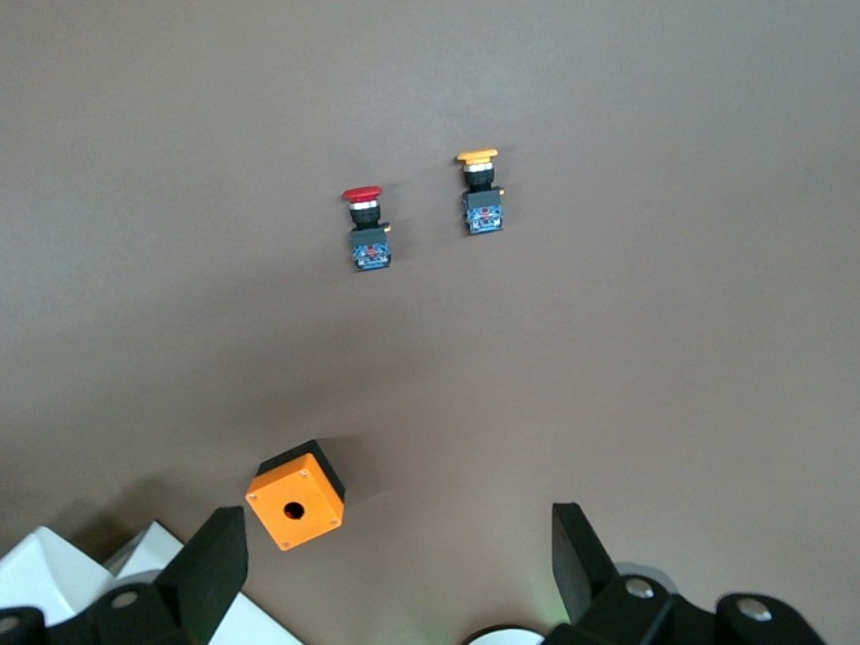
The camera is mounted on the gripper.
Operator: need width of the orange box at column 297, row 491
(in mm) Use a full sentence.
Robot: The orange box at column 297, row 491 measures 89 millimetres across.
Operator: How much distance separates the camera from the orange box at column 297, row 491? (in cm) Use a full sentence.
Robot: The range from the camera to the orange box at column 297, row 491 is 53.1 centimetres.
